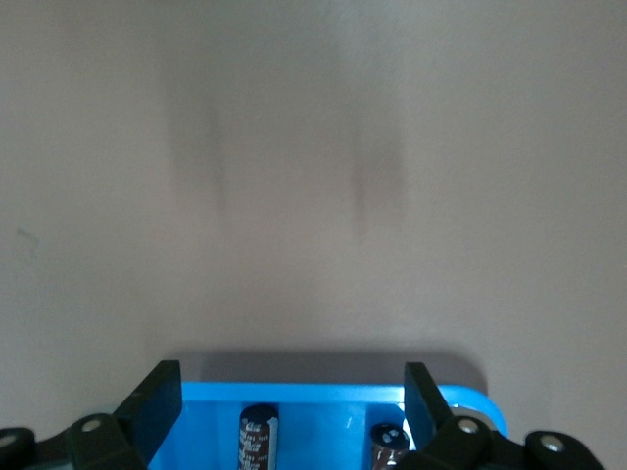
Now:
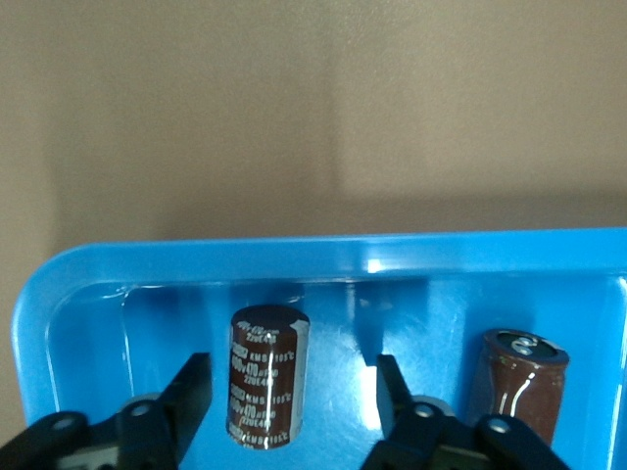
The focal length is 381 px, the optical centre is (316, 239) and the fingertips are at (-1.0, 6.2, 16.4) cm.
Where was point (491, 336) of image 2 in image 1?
[375, 429]
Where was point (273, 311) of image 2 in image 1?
[261, 410]
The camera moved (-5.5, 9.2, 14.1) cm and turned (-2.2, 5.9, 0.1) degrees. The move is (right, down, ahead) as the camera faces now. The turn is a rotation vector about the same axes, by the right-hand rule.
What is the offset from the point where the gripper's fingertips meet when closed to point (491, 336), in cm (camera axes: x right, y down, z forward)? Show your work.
Same point in image 1: (375, 429)
Lens distortion: small
Without the rotation = (375, 429) rotated by (2.2, -5.9, -0.1) degrees = (335, 409)
Parallax in x = 335 - 491 = -156 px
Pixels from centre = 335 - 316 = 19 px
Depth = (focal length * move right - pixels from centre * move ahead) / parallax = (381 * (-5.5) - 19 * 14.1) / (-156) = (-2095.5 - 267.9) / (-156) = -2363.4 / (-156) = 15.2 cm
Right of the camera = (x - centre x) * depth / focal length = (491 - 316) * 15.2 / 381 = 7.0 cm
Down from the camera = (y - centre y) * depth / focal length = (336 - 239) * 15.2 / 381 = 3.9 cm
Offset = (right, down, depth) - fingertips = (7.0, 3.9, 15.2) - (-1.0, 6.2, 16.4) = (8.0, -2.3, -1.2) cm
Between the fingers? no
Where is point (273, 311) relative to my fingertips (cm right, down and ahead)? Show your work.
Same point in image 1: (261, 410)
Lens distortion: small
Without the rotation = (261, 410) rotated by (2.2, -5.9, -0.1) degrees = (222, 396)
Parallax in y = 396 - 311 = 85 px
Pixels from centre = 396 - 239 = 157 px
Depth = (focal length * move down - pixels from centre * move ahead) / parallax = (381 * 9.2 - 157 * 14.1) / 85 = (3505.2 - 2213.7) / 85 = 1291.5 / 85 = 15.2 cm
Right of the camera = (x - centre x) * depth / focal length = (273 - 316) * 15.2 / 381 = -1.7 cm
Down from the camera = (y - centre y) * depth / focal length = (311 - 239) * 15.2 / 381 = 2.9 cm
Offset = (right, down, depth) - fingertips = (-1.7, 2.9, 15.2) - (-1.0, 6.2, 16.4) = (-0.7, -3.3, -1.2) cm
Between the fingers? no
